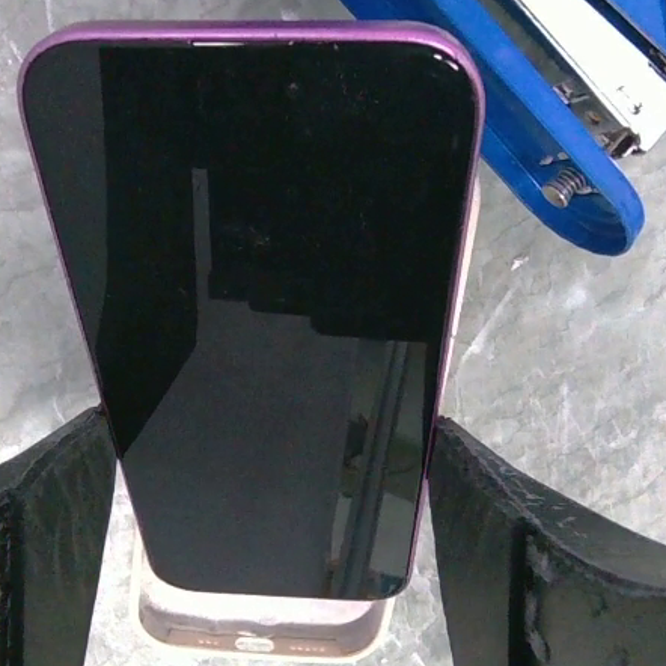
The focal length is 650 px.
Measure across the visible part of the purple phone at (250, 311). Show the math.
Actual size: about 6.8 cm
Endpoints: (77, 311), (457, 311)
Apparent size = 457 - 77 = 380 px
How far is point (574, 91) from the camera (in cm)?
15.1
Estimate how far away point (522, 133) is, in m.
0.155
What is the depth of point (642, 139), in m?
0.152
